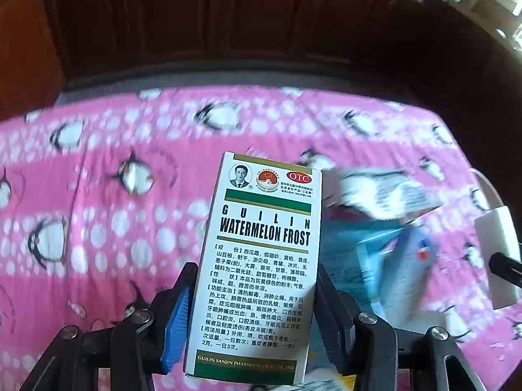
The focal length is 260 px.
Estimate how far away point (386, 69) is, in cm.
125.6
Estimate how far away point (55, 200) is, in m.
0.204
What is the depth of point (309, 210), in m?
0.115
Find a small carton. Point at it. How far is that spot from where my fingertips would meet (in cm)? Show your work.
Where the fingertips would meet: at (253, 275), depth ≈ 13.1 cm
Small carton: at (251, 314), depth ≈ 9.5 cm
Ahead = object depth - fingertip depth = 9.5 - 13.1 = -3.6 cm
Right of the fingertips ≈ -0.1 cm
Down from the fingertips ≈ 0.7 cm
Straight-line distance = sqrt(ahead^2 + right^2 + down^2) = sqrt((-3.6)^2 + (-0.1)^2 + 0.7^2) = 3.7 cm
